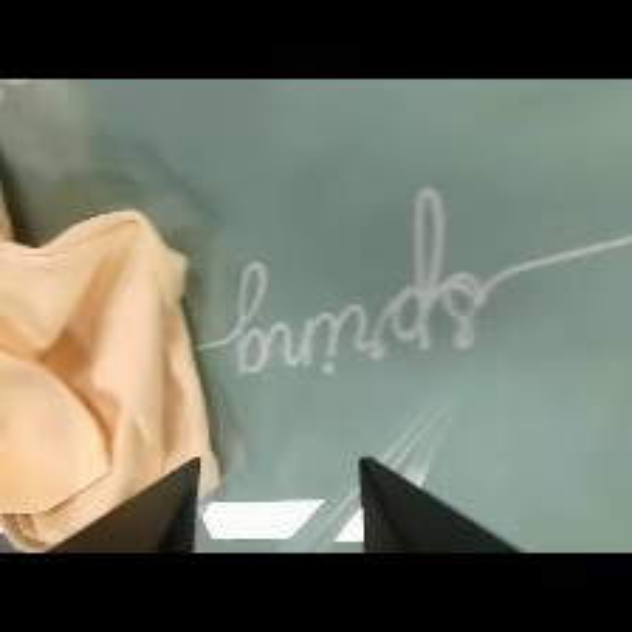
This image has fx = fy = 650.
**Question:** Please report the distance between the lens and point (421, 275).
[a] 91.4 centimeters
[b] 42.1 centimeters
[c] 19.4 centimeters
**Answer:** c

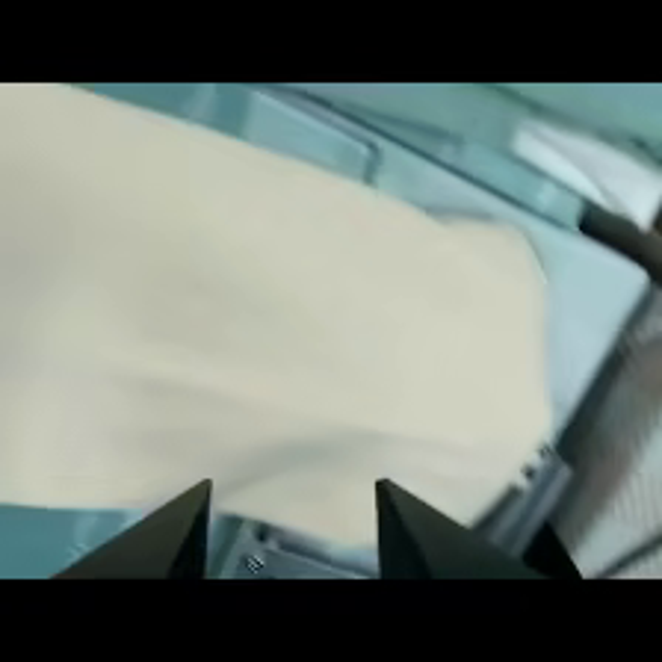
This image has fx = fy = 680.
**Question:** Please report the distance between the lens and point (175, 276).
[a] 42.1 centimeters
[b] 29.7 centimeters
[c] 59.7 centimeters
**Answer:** b

